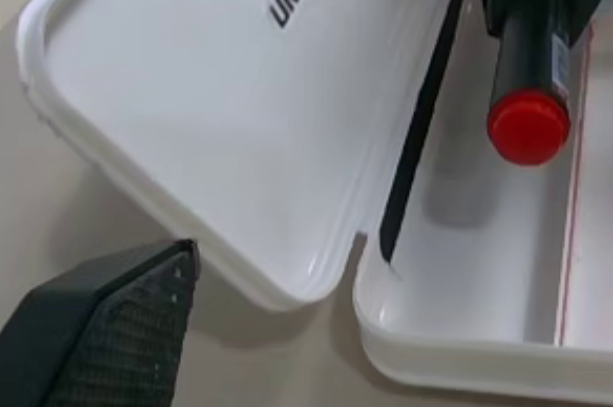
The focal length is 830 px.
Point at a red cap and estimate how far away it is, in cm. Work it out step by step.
Pixel: (527, 124)
Opposite edges: (488, 127), (569, 127)
Size in pixels = 569 - 488 = 81 px
True size ≈ 2.0 cm
Depth = focal length × true size / size in pixels = 830 × 2.0 / 81 = 20.5 cm
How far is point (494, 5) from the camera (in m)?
0.235
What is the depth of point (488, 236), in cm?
22.5
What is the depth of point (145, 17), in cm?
18.3
